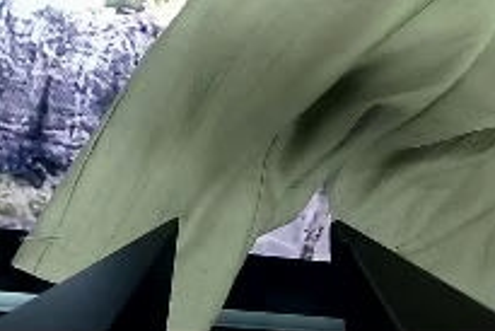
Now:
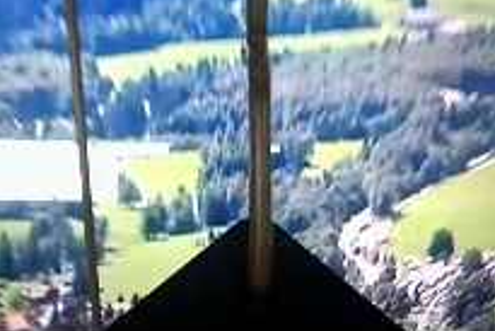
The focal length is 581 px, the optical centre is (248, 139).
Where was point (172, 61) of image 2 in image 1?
out of view
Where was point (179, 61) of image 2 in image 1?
out of view
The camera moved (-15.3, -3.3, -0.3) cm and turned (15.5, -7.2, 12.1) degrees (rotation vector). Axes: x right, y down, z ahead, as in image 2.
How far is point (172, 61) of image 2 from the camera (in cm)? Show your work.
In image 1: out of view, so can't triangulate
Depth by eye ≈ 26.1 cm
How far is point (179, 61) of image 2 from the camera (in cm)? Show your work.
In image 1: out of view, so can't triangulate
Depth by eye ≈ 26.1 cm
